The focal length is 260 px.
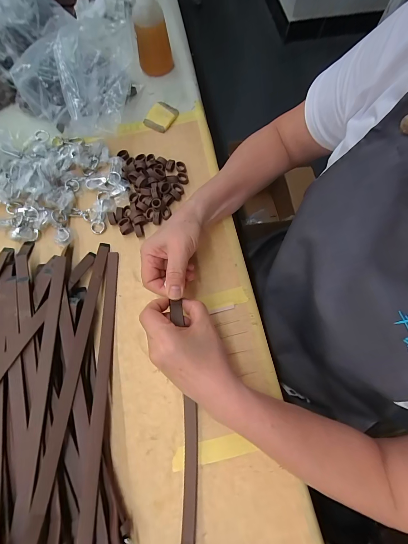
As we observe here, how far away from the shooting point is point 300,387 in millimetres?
429

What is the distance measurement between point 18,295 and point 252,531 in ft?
1.308

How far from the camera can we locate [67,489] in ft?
0.957

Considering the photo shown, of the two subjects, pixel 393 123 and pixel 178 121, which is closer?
pixel 393 123

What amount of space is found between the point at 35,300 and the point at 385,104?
445 millimetres

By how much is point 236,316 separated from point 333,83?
0.301 metres

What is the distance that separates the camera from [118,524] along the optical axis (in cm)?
28.5

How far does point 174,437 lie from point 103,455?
0.084 meters

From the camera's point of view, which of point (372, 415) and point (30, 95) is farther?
point (30, 95)

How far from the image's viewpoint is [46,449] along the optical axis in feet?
0.970

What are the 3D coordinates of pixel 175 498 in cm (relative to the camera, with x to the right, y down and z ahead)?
(-3.2, 26.1, 30.4)

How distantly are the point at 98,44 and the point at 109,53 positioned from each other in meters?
0.025

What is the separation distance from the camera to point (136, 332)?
36.6 cm

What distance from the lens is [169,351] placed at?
10.39 inches

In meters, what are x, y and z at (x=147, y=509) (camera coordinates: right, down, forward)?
(-0.065, 0.274, 0.303)

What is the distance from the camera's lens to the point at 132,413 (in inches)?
13.13

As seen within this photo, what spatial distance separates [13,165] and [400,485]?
25.35 inches

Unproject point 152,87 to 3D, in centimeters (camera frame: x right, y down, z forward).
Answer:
(-10.0, -35.7, 50.9)

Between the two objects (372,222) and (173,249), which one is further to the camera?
(173,249)

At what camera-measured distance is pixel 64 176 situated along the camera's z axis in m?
0.429

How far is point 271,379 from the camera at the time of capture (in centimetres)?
33.8

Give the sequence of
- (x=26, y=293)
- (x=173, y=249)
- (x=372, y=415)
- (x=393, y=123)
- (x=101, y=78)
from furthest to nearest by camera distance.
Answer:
(x=101, y=78), (x=372, y=415), (x=26, y=293), (x=173, y=249), (x=393, y=123)

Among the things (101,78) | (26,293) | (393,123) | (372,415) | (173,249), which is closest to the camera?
(393,123)
